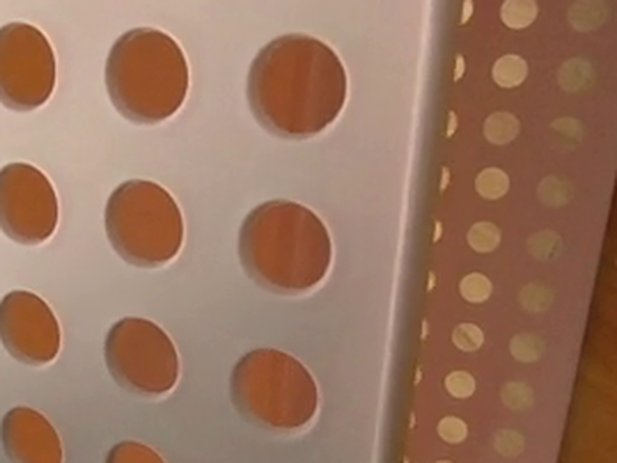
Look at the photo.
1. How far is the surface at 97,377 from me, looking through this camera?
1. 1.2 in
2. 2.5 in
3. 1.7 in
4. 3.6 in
4
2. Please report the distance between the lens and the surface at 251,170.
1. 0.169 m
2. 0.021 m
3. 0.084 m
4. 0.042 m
3
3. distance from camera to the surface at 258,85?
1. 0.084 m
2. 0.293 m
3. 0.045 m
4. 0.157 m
1
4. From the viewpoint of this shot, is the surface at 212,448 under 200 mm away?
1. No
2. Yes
2
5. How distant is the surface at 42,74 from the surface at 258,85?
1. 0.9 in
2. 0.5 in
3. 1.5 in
1
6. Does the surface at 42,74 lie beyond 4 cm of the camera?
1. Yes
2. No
1
